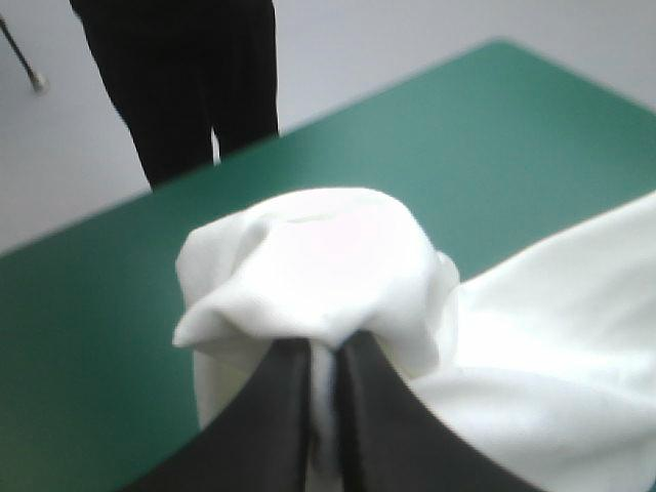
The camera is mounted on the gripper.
Tell me the distance from the viewpoint to point column 97, row 124.
[a] 139.7 centimeters
[b] 235.6 centimeters
Answer:
[b] 235.6 centimeters
Find the distance between point column 91, row 370 and the camera.
[a] 56.9 centimeters
[b] 91.2 centimeters
Answer:
[a] 56.9 centimeters
which one closer to camera, point column 56, row 321 or point column 563, row 112?
[a] point column 563, row 112
[b] point column 56, row 321
Answer:
[b] point column 56, row 321
Does point column 159, row 207 lie beyond 30 centimeters of the camera?
[a] No
[b] Yes
Answer:
[b] Yes
Measure how far point column 56, row 321 and point column 128, row 280 are from each other.
[a] 19.1 centimeters
[b] 82.8 centimeters
[c] 39.8 centimeters
[d] 9.2 centimeters
Answer:
[d] 9.2 centimeters
Looking at this photo, what's the depth of point column 128, row 280?
[a] 35.8 centimeters
[b] 64.6 centimeters
[c] 116.6 centimeters
[d] 19.8 centimeters
Answer:
[b] 64.6 centimeters
What's the straight distance from point column 91, row 370 over to point column 279, row 174?
[a] 34.5 centimeters
[b] 62.3 centimeters
Answer:
[a] 34.5 centimeters
